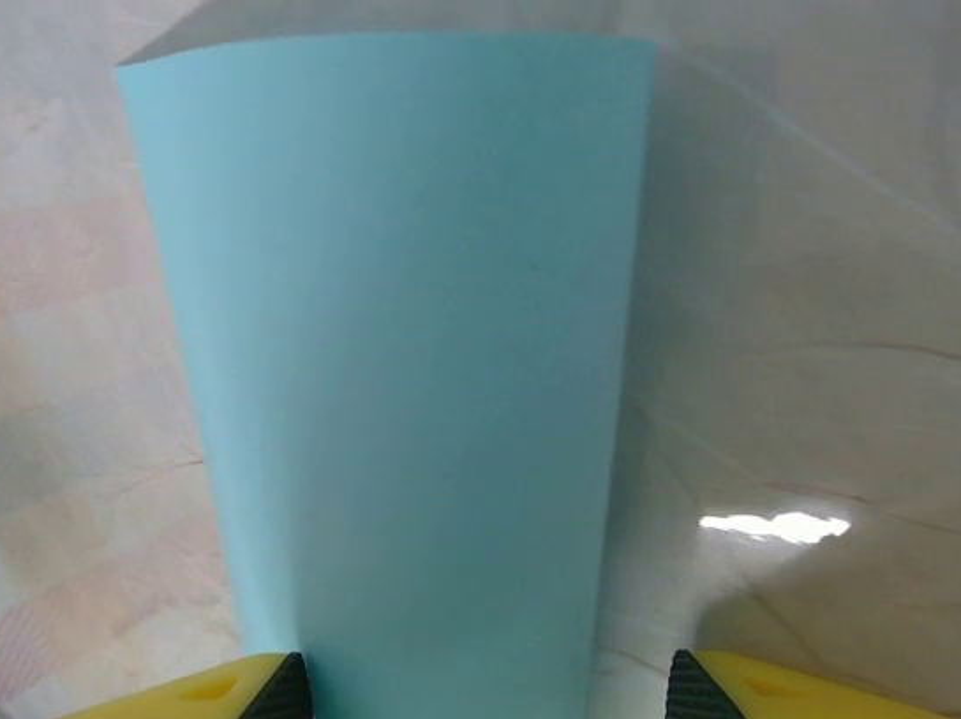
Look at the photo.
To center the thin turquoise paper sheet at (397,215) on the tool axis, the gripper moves 0.9 cm left and 6.1 cm up.
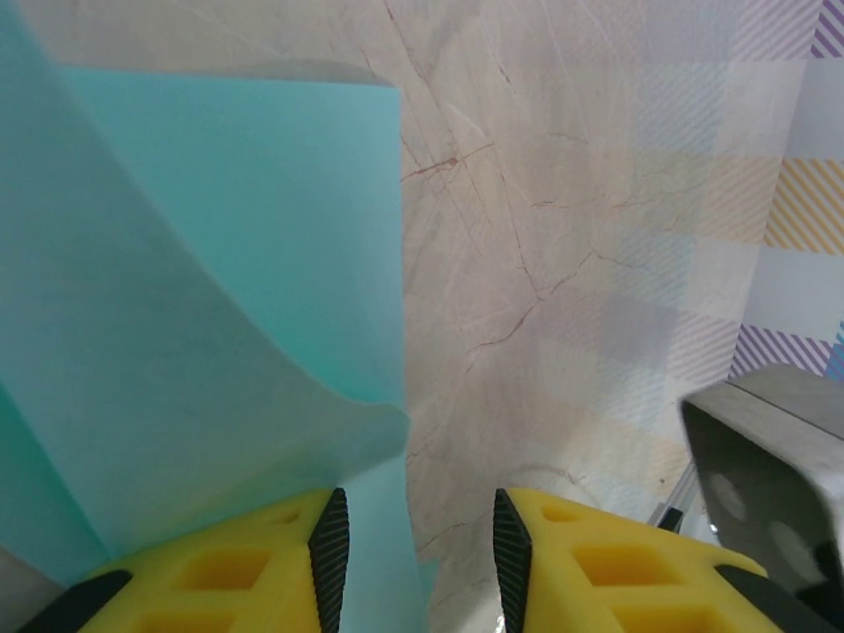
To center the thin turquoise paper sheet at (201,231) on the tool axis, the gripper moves 2.8 cm left and 5.4 cm up.
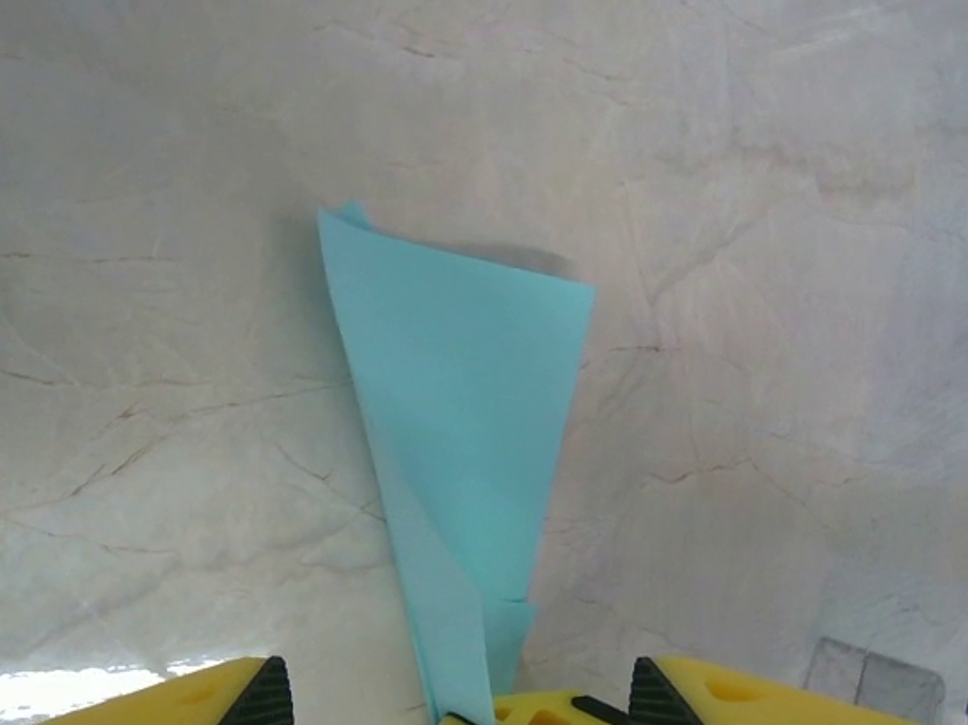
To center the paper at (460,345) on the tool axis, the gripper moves 0.2 cm right and 0.8 cm up.
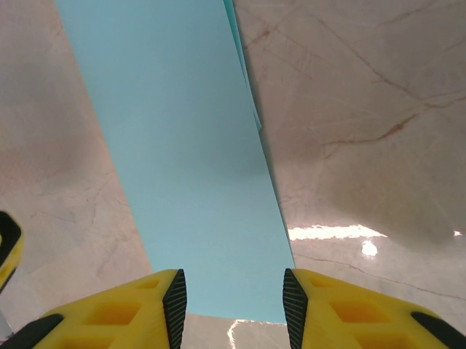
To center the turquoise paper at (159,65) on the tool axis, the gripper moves 3.4 cm left and 6.0 cm up.
